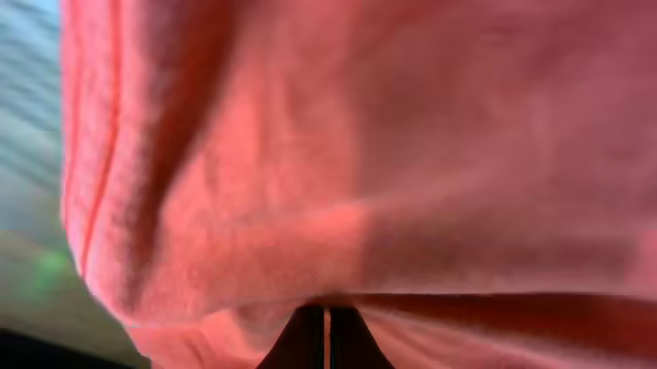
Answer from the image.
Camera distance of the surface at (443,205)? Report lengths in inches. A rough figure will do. 3
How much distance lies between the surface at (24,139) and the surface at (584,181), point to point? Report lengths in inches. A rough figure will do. 4
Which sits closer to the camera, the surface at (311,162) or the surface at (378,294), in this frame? surface at (311,162)
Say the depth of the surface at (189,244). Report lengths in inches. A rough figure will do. 3
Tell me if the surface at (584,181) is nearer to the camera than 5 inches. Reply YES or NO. YES.
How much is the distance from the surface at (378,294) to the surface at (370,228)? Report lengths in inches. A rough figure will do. 1
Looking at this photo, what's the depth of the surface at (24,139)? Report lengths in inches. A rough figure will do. 3
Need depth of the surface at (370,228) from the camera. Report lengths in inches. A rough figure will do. 3
